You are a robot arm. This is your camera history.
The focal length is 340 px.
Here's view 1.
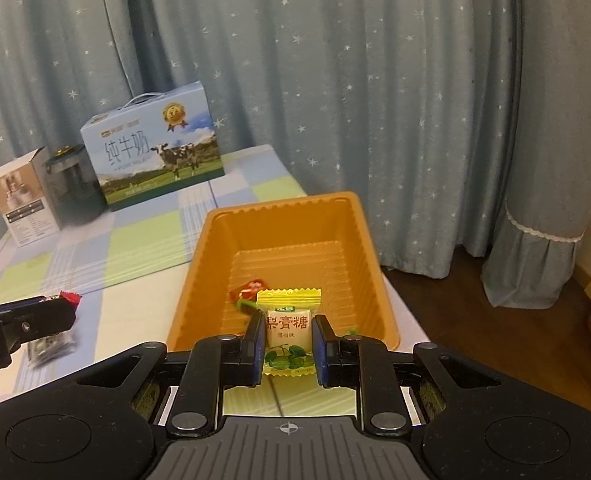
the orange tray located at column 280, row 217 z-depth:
19.0 in
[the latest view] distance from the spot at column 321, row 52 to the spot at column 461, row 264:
44.8 in
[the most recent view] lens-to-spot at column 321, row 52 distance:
32.1 in
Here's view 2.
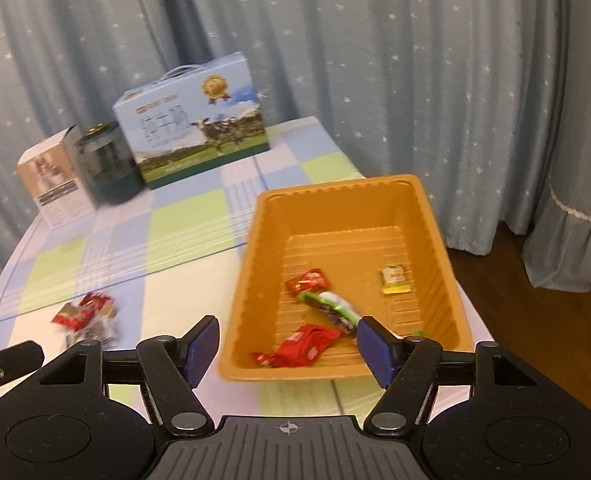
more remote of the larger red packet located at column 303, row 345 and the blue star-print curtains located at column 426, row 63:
The blue star-print curtains
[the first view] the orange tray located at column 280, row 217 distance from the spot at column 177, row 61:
20.8 in
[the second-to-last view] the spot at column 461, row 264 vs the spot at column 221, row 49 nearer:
The spot at column 221, row 49
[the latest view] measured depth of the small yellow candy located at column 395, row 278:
14.8 in
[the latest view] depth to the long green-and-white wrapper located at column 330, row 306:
13.4 in
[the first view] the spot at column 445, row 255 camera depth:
51.7 in
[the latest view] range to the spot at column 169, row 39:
25.2 in
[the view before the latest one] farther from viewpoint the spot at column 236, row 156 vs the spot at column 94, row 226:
The spot at column 236, row 156
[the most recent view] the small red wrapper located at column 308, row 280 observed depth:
15.3 in
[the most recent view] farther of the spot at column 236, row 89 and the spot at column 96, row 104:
The spot at column 96, row 104
